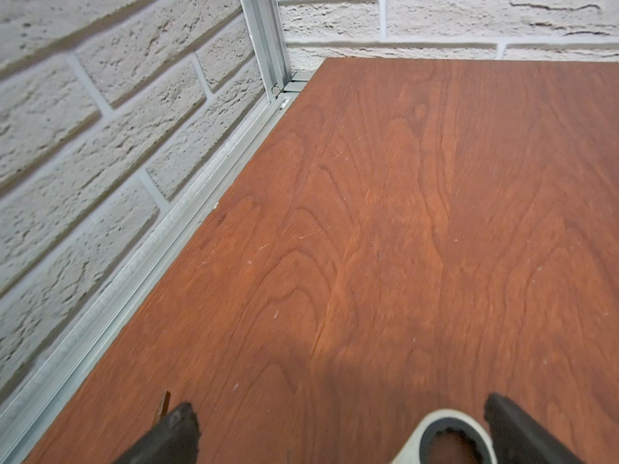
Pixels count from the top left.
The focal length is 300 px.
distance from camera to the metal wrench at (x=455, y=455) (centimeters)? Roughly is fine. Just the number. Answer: 13
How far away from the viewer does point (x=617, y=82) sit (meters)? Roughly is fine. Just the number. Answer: 0.26
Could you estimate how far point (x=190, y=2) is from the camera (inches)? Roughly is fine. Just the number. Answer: 13
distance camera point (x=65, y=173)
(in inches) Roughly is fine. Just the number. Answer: 10
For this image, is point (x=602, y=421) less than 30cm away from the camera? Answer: Yes
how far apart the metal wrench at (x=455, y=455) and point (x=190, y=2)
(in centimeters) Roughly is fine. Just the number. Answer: 41
